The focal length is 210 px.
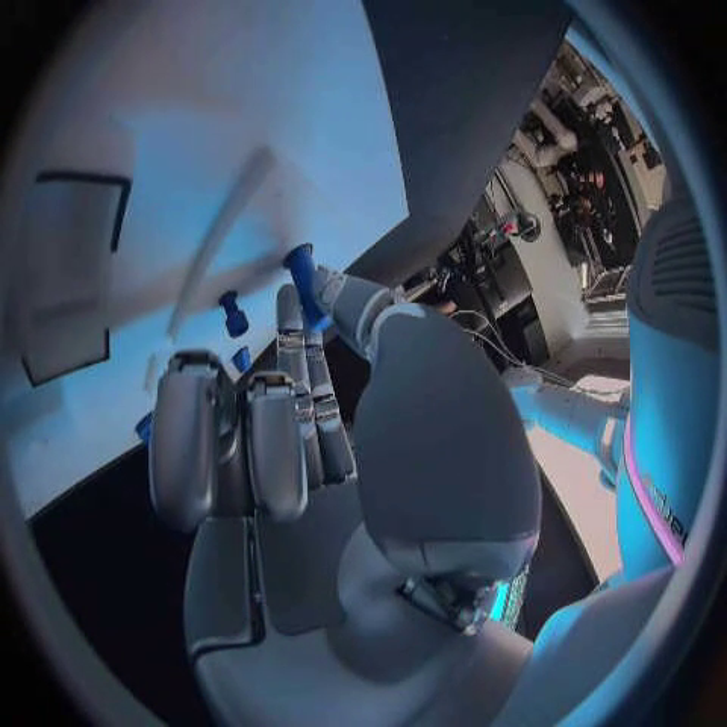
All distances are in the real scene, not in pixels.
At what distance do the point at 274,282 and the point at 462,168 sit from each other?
0.204 meters

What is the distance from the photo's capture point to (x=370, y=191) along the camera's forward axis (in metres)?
0.118

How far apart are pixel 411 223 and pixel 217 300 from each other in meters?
0.214

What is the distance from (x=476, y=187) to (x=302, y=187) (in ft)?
0.878

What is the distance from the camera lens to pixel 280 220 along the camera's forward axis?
0.088m

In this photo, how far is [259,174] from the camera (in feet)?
0.202

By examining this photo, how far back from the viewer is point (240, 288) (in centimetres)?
11.0

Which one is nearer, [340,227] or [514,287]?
[340,227]

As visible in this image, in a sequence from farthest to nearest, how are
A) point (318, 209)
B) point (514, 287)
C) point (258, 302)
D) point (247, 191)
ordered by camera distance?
point (514, 287) → point (258, 302) → point (318, 209) → point (247, 191)

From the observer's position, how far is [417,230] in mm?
251

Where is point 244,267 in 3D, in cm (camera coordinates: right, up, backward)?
(-6.2, 4.2, -9.7)

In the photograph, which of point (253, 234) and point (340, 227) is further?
point (340, 227)

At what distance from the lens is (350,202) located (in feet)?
0.382

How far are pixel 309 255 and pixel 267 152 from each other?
0.210ft

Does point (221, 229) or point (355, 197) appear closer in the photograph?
point (221, 229)

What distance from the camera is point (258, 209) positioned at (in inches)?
2.86

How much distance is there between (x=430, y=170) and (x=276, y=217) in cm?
13.6

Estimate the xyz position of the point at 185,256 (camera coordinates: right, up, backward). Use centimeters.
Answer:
(-7.5, 3.7, -6.4)

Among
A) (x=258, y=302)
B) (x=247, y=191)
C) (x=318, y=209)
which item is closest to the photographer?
(x=247, y=191)

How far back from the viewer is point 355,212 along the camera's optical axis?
0.130 meters

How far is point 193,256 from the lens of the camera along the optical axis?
67 mm

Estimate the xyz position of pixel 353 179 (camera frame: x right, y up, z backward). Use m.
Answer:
(-0.003, 0.085, -0.099)
